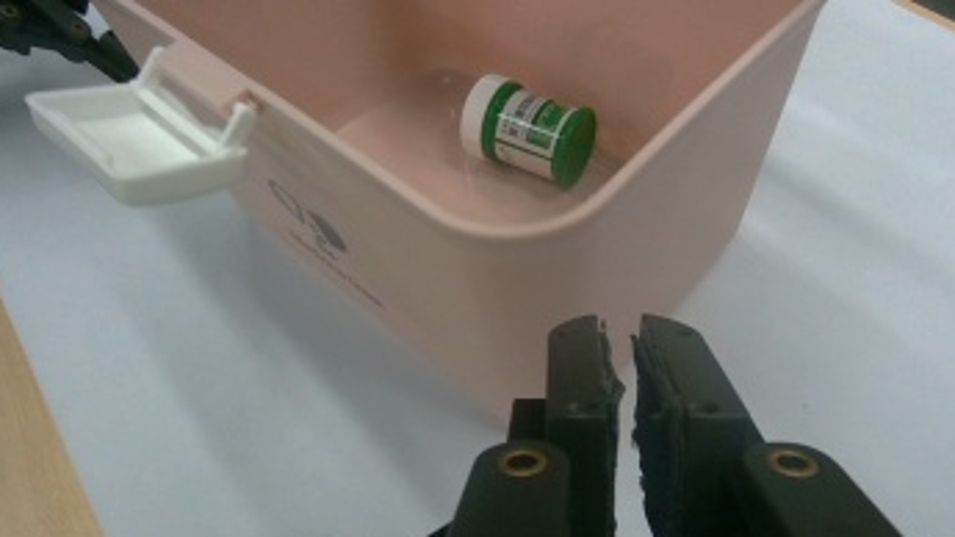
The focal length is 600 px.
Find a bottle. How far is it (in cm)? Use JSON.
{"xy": [527, 131], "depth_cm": 28.3}
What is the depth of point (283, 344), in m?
0.261
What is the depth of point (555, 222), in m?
0.127
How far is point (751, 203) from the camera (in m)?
0.297
